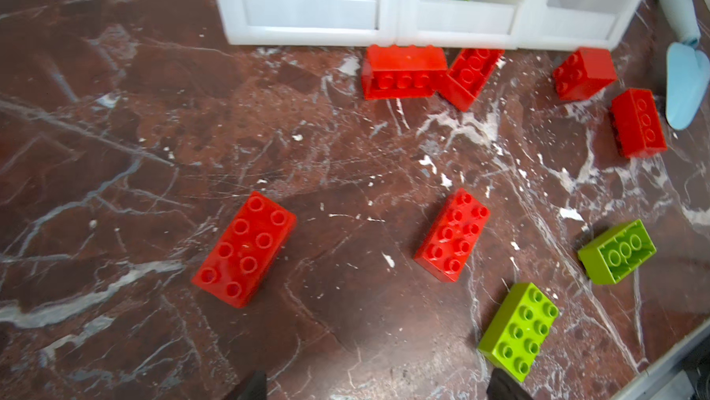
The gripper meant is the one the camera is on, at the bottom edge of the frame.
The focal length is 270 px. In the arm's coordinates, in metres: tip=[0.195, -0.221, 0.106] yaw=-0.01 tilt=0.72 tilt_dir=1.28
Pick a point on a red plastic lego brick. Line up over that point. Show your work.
Red plastic lego brick: at (230, 275)
Going straight down, the gripper lands at: (341, 343)
Gap right in the image ~ -0.070 m
Gap up in the image ~ 0.042 m
Image right, in the arm's axes = (cos(yaw), sin(yaw)) = (cos(-0.01), sin(-0.01)) = (1.000, -0.010)
Image up, in the arm's axes = (-sin(yaw), cos(yaw)) = (0.010, 1.000)
Move = gap right * image right + gap up * image up = -0.070 * (1.000, -0.010) + 0.042 * (0.010, 1.000) = (-0.070, 0.043) m
Target = tip + move = (0.195, -0.221) + (-0.070, 0.043) = (0.125, -0.178) m
Length of the move = sqrt((-0.070)**2 + 0.043**2) = 0.082 m
Lined up before moving (within 0.02 m)? 0.082 >= 0.02, so no
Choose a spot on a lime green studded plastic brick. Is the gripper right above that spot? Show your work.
Lime green studded plastic brick: at (516, 333)
Going straight down, the gripper lands at: (341, 343)
Gap right in the image ~ 0.129 m
Gap up in the image ~ 0.004 m
Image right, in the arm's axes = (cos(yaw), sin(yaw)) = (cos(-0.01), sin(-0.01)) = (1.000, -0.010)
Image up, in the arm's axes = (-sin(yaw), cos(yaw)) = (0.010, 1.000)
Move = gap right * image right + gap up * image up = 0.129 * (1.000, -0.010) + 0.004 * (0.010, 1.000) = (0.129, 0.003) m
Target = tip + move = (0.195, -0.221) + (0.129, 0.003) = (0.324, -0.218) m
Length of the move = sqrt(0.129**2 + 0.003**2) = 0.129 m
Lined up (within 0.02 m)? 0.129 >= 0.02, so no
